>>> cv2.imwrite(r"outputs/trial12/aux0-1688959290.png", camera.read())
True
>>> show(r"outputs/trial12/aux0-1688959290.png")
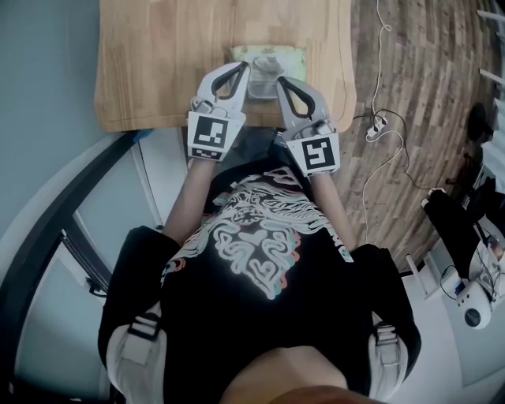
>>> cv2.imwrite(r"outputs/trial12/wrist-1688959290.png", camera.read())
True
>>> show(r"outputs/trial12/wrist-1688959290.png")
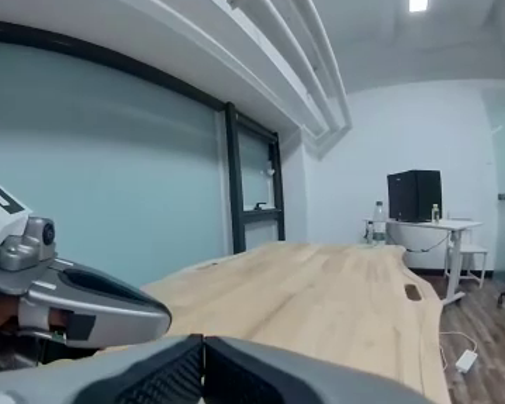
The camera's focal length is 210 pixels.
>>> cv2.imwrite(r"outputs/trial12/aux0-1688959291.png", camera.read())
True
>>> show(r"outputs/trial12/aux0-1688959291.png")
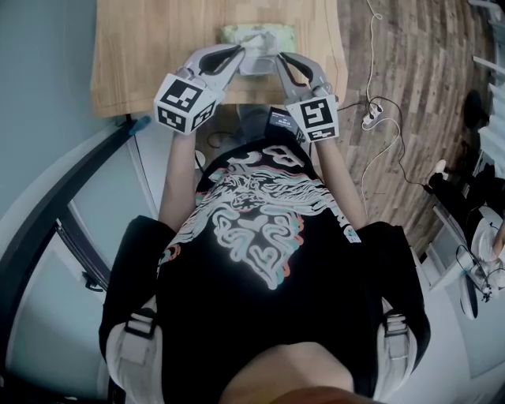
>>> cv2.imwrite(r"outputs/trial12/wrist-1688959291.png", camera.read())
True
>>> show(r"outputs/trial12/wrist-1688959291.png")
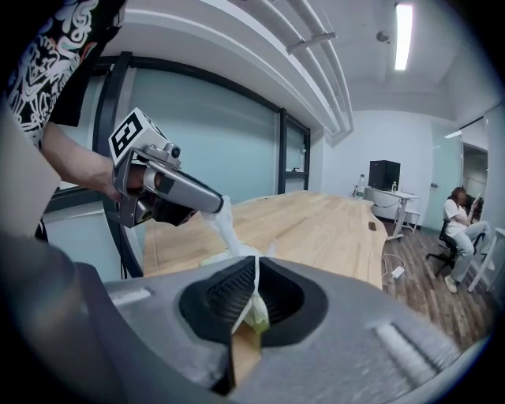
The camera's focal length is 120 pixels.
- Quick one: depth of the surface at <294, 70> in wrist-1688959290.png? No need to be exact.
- The camera is 1.6m from the surface at <294, 70> in wrist-1688959290.png.
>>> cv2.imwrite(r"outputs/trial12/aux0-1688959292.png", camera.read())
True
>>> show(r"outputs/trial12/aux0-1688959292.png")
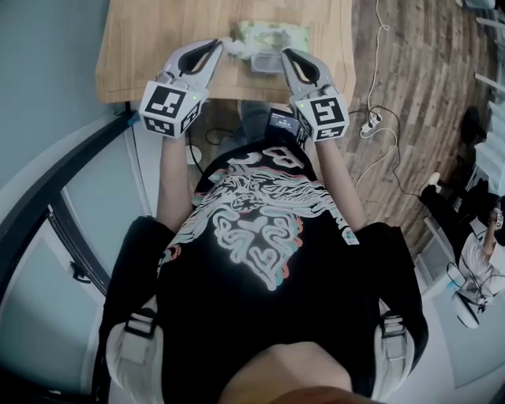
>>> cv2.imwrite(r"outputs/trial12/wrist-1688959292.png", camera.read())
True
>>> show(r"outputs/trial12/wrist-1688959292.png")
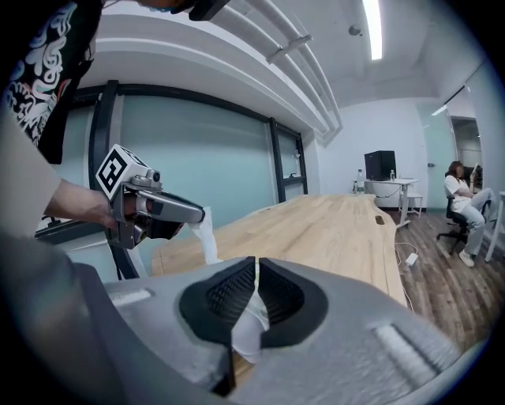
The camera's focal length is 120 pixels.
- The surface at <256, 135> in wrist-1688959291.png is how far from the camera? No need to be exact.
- It's 1.2m away.
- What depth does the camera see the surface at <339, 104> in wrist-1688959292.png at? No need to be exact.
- It's about 2.1m away.
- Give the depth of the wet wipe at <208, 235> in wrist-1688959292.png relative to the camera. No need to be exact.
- About 0.2m from the camera.
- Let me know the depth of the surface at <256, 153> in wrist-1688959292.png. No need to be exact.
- That's 1.4m.
